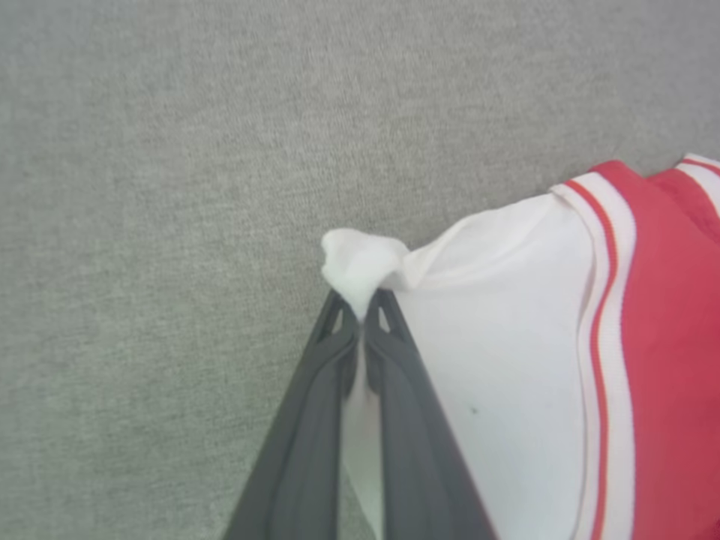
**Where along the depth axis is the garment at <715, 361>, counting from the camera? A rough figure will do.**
Roughly 131 millimeters.

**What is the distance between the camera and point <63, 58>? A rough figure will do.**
Roughly 158 millimeters.

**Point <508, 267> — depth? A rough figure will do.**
Roughly 138 millimeters.

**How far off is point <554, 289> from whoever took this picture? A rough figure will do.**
Roughly 138 millimeters.

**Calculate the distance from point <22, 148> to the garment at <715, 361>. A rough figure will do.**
Roughly 290 millimeters.

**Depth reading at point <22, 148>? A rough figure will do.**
Roughly 149 millimeters.

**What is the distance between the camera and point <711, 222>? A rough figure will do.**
Roughly 144 millimeters.

